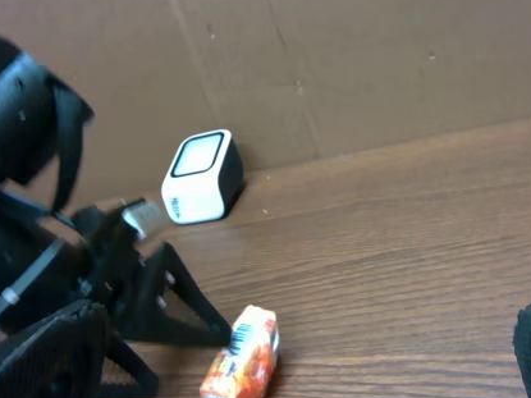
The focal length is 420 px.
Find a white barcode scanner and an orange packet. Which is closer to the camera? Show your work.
White barcode scanner: at (201, 190), depth: about 55.5 cm
Orange packet: at (236, 383), depth: about 26.9 cm
Comparison: 26.9 < 55.5
Closer to the camera: orange packet
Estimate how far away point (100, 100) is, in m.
0.696
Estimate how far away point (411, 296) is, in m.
0.347
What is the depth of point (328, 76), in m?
0.604
